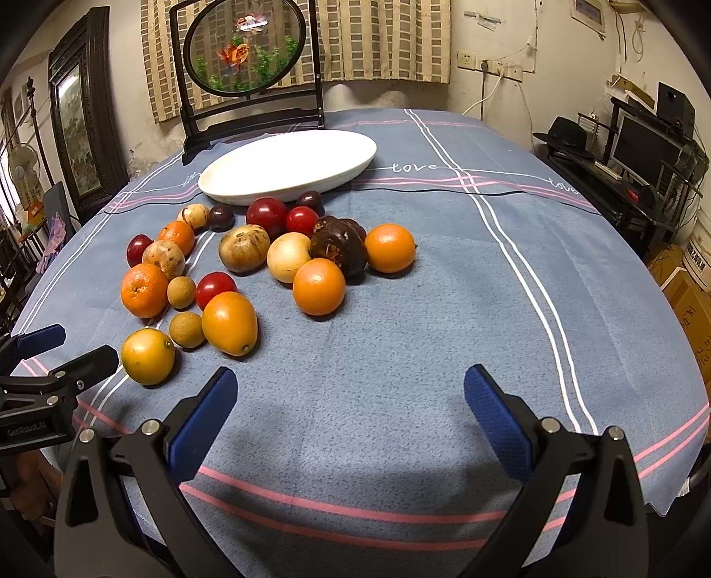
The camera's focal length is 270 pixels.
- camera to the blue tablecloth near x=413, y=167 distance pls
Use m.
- Approximately 0.348m.
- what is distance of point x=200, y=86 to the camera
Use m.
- 0.442m, roughly.
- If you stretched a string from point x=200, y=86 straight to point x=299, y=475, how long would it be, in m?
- About 0.749m apart.
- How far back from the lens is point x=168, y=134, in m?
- That's 1.075m.
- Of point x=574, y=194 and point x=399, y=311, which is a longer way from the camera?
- I think point x=574, y=194.
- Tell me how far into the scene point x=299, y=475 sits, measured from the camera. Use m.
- Depth: 0.106m.
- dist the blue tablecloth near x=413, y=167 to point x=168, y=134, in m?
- It's about 1.492m.
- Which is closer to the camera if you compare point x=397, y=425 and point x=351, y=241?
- That's point x=397, y=425.
